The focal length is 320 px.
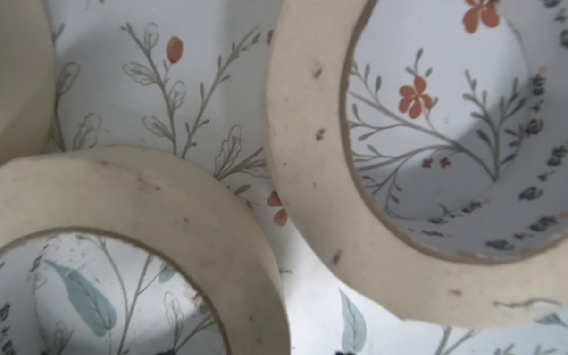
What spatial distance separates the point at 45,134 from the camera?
107 mm

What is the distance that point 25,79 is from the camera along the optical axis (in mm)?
91

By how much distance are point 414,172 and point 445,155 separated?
1.3 cm

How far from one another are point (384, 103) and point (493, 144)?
44mm

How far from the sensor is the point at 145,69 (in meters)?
0.11

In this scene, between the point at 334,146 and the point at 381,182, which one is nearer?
the point at 334,146

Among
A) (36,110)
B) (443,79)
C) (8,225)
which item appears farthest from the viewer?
(443,79)

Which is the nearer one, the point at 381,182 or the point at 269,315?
the point at 269,315

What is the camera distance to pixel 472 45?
0.394 feet

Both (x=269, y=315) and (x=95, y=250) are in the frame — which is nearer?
(x=269, y=315)

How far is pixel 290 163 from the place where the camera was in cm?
8.1

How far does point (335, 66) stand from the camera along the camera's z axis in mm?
80

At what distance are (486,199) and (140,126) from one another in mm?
129

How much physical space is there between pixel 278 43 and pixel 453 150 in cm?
8.2

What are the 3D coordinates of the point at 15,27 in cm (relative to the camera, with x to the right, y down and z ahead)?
(-7.8, -4.0, 8.7)

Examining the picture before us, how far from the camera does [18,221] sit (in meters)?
0.08

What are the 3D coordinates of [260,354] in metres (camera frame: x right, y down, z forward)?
(-0.007, 0.046, 0.087)

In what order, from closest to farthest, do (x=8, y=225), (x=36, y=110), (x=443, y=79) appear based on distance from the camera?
(x=8, y=225) → (x=36, y=110) → (x=443, y=79)

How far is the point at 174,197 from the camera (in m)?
0.08

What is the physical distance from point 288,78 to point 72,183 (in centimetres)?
6.0

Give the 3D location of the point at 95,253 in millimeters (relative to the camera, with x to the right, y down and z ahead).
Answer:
(-72, 27, 115)

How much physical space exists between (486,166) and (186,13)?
4.77 inches

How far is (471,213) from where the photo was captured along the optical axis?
0.12 m
